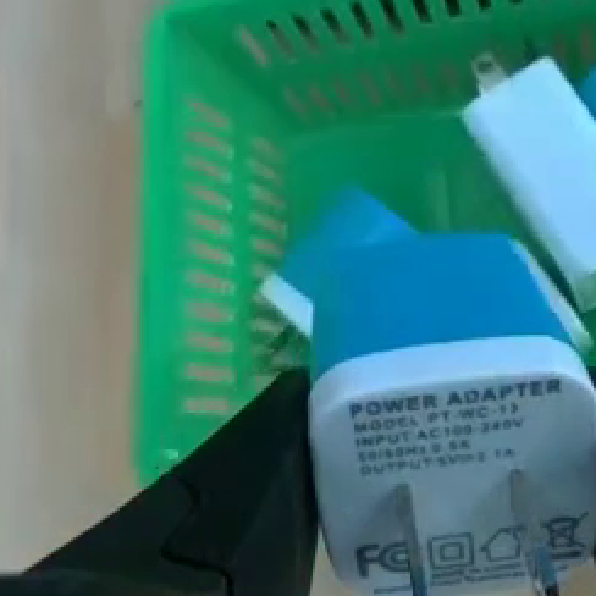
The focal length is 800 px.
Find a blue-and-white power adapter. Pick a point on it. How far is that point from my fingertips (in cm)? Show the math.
Where the fingertips would meet: at (467, 413), depth ≈ 10.9 cm
Blue-and-white power adapter: at (455, 401), depth ≈ 8.5 cm
Forward = object depth − fingertip depth = 8.5 − 10.9 = -2.4 cm
Right of the fingertips ≈ -0.4 cm
Down from the fingertips ≈ -0.5 cm
Distance = √(forward² + right² + down²) = √((-2.4)² + (-0.4)² + (-0.5)²) = 2.5 cm
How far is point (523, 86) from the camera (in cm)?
17.1
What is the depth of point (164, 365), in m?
0.16
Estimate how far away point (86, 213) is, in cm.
24.7
